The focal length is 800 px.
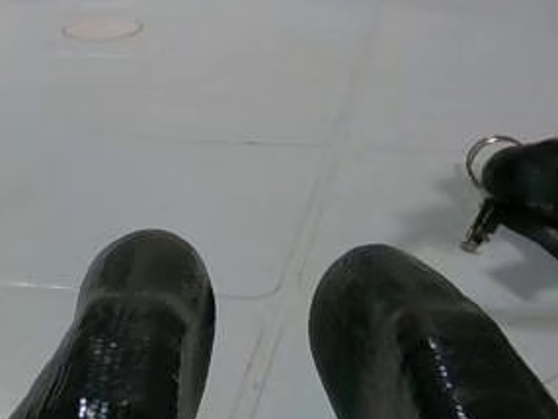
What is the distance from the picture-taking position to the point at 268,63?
1.408 ft

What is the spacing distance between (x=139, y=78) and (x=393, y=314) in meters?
0.344

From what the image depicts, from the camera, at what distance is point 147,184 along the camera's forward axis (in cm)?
30.0

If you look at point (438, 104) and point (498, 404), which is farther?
point (438, 104)

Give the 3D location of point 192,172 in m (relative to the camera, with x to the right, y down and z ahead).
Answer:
(-0.034, -0.015, 0.311)

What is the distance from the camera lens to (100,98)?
1.243 feet

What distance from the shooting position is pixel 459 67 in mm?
420

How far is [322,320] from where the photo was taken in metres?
0.101

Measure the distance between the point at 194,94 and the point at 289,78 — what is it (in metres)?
0.052

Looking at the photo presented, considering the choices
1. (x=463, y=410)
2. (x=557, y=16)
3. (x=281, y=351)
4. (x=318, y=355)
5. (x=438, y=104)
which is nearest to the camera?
(x=463, y=410)

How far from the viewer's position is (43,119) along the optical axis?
1.165ft

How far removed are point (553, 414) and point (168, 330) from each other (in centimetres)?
3.4

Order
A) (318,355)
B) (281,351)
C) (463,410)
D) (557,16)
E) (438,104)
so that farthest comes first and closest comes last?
(557,16) → (438,104) → (281,351) → (318,355) → (463,410)

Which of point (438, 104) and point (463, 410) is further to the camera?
point (438, 104)

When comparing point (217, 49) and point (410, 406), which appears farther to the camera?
point (217, 49)

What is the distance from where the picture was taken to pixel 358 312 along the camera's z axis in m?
0.089

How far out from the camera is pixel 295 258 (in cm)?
25.8

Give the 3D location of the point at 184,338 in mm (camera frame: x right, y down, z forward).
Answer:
(-9, 12, 74)

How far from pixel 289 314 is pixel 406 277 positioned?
14.5 cm

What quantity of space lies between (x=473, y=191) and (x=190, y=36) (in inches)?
9.30

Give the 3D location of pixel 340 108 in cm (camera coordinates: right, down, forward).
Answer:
(2.8, -4.7, 37.2)

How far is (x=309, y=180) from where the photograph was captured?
1.004 ft

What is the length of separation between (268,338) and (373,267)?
0.131 m
